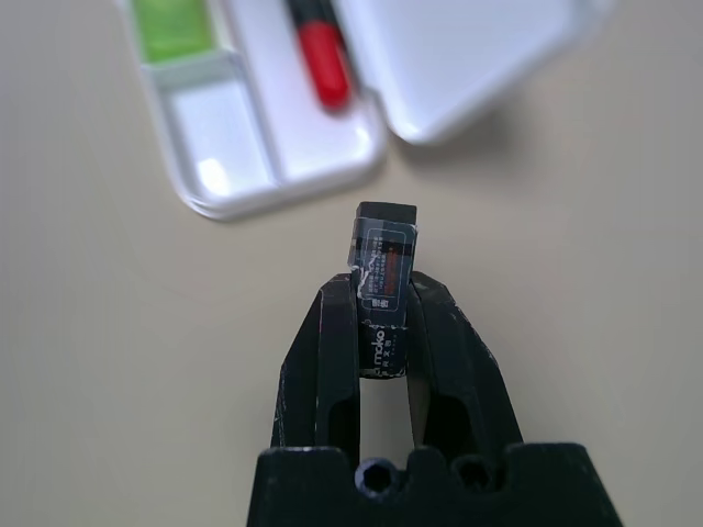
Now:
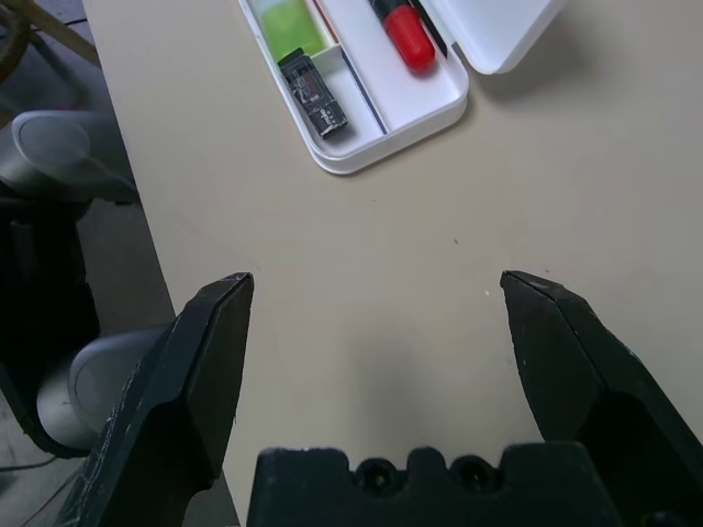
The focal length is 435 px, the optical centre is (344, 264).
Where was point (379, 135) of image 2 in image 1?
[268, 181]
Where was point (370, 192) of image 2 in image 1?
[249, 248]
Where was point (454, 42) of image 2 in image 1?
[376, 88]
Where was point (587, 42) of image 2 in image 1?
[510, 117]
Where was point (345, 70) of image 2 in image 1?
[236, 84]
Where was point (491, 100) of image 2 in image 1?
[404, 160]
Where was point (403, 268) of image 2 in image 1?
[276, 349]
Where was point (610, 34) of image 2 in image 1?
[533, 114]
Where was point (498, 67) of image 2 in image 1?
[421, 134]
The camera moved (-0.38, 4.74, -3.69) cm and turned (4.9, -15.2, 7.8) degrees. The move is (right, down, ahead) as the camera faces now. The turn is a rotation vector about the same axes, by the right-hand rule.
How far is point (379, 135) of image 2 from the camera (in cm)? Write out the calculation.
Same point in image 1: (268, 181)
Lens distortion: small
With the camera's turn undone = (268, 181) rotated by (-4.9, 15.2, -7.8) degrees = (376, 223)
Disparity in y = 223 - 135 = 88 px
Pixels from centre = 223 - 264 = -41 px
Depth = (focal length · move down - pixels from centre · move ahead) / disparity = (435 · 4.74 - (-41) · (-3.69)) / 88 = (2061.9 - 151.29) / 88 = 1910.61 / 88 = 21.7 cm
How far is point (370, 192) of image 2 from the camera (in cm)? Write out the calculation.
Same point in image 1: (249, 248)
Lens distortion: small
With the camera's turn undone = (249, 248) rotated by (-4.9, 15.2, -7.8) degrees = (367, 290)
Disparity in y = 290 - 192 = 98 px
Pixels from centre = 290 - 264 = 26 px
Depth = (focal length · move down - pixels from centre · move ahead) / disparity = (435 · 4.74 - 26 · (-3.69)) / 98 = (2061.9 - (-95.94)) / 98 = 2157.84 / 98 = 22.0 cm
